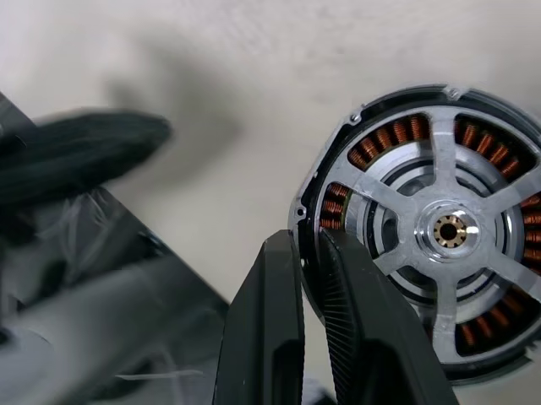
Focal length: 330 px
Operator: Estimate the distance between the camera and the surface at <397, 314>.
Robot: 0.062 meters.
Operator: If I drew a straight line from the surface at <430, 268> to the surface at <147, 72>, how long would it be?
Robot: 0.186 meters.
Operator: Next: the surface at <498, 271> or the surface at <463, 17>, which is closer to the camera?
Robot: The surface at <498, 271>.
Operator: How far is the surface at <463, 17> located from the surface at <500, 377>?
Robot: 0.146 meters.
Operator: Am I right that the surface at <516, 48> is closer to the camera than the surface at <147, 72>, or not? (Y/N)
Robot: Y.
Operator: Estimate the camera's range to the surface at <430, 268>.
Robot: 0.089 meters.
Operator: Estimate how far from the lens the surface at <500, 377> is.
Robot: 0.082 meters.
